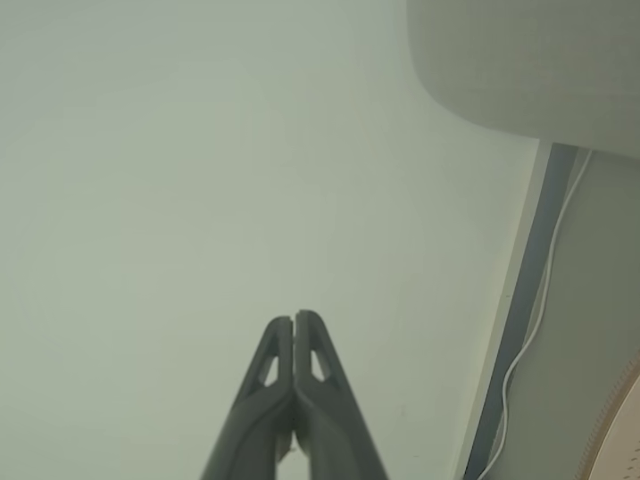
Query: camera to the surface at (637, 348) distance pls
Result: It's 60 centimetres away.
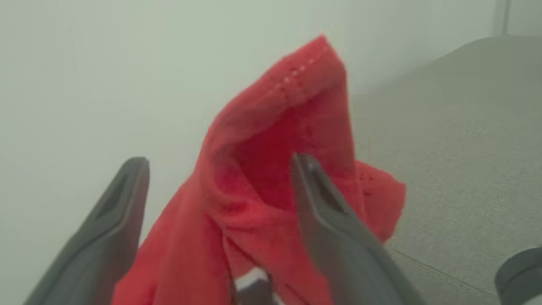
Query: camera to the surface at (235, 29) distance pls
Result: It's 69 centimetres away.
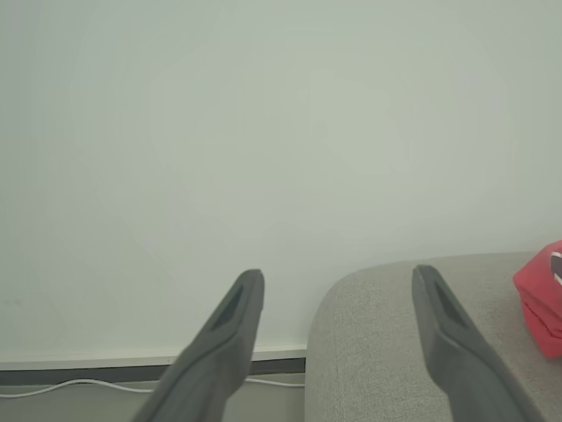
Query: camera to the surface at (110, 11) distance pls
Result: It's 52 centimetres away.
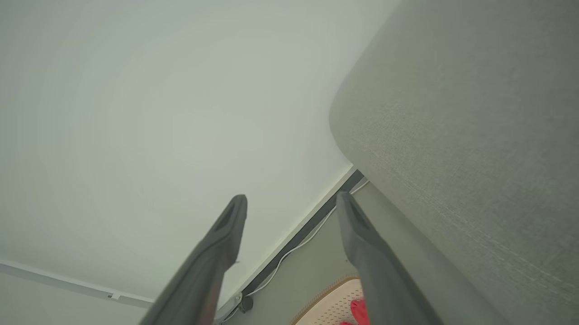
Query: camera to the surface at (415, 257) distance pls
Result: It's 53 centimetres away.
